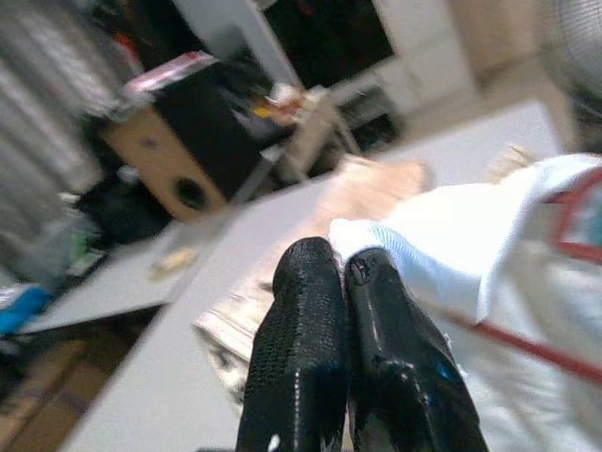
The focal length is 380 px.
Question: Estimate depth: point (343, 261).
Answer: Around 8.3 centimetres.

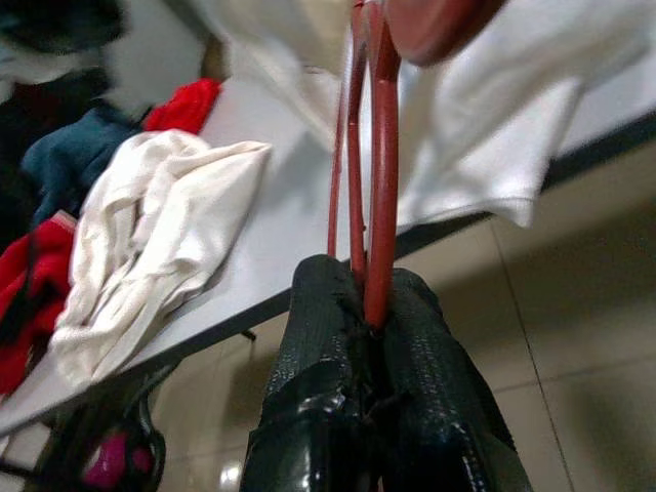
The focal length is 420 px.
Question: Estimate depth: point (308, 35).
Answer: Around 19.2 centimetres.

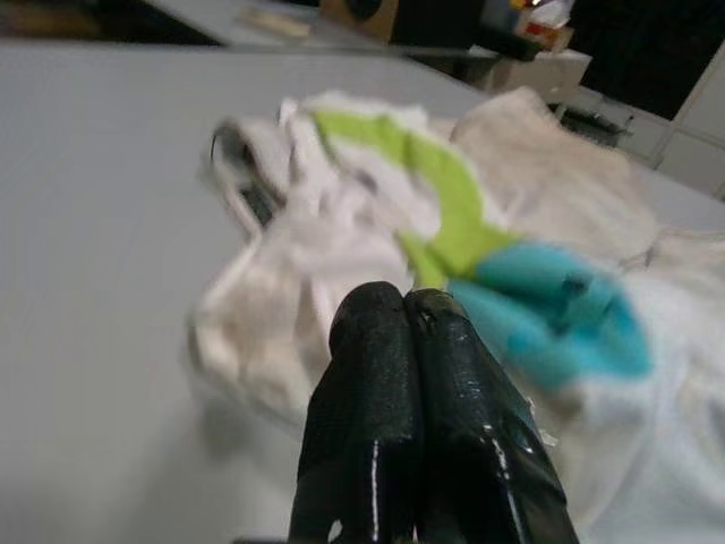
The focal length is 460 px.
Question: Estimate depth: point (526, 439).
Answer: Around 6.1 centimetres.

